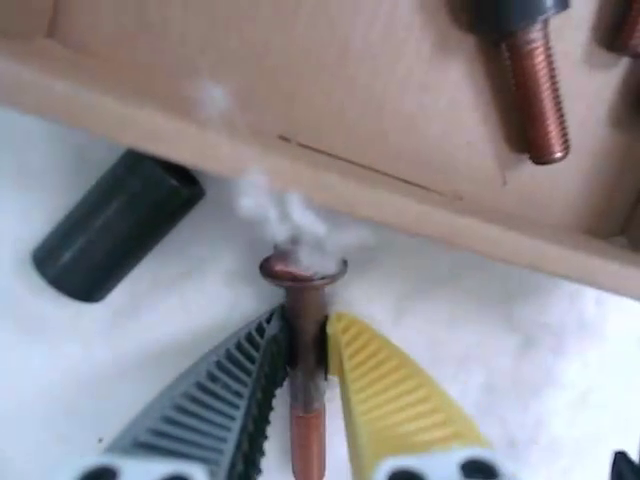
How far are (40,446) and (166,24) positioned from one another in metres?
0.117

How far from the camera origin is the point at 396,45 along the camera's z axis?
11.0 centimetres

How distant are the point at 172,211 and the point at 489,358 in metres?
0.097

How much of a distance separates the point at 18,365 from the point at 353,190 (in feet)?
0.343

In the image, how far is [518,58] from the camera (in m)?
0.108

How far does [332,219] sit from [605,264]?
59 mm

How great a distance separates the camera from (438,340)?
0.425 feet

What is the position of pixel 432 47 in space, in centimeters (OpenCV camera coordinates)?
(2.7, -4.7, 11.1)

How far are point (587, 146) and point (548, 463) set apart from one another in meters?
0.098

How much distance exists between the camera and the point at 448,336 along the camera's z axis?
12.9 cm

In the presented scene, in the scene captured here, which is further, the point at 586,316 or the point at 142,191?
the point at 586,316

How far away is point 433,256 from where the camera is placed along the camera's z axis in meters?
0.124

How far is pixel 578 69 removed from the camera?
0.116m

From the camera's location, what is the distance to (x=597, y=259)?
8.8cm

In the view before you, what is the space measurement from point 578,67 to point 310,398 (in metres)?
0.112

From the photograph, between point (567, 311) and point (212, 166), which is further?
point (567, 311)

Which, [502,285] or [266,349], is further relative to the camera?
[502,285]

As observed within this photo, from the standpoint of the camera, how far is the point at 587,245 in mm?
103

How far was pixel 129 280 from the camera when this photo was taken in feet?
0.386

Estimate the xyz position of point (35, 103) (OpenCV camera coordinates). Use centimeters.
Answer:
(-4.1, -2.0, 6.5)

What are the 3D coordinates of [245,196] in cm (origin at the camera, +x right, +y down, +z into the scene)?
(-1.9, -1.1, 11.4)

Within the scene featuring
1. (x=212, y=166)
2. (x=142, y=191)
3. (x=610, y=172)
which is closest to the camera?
(x=212, y=166)

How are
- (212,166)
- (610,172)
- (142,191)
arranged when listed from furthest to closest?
(610,172) > (142,191) > (212,166)
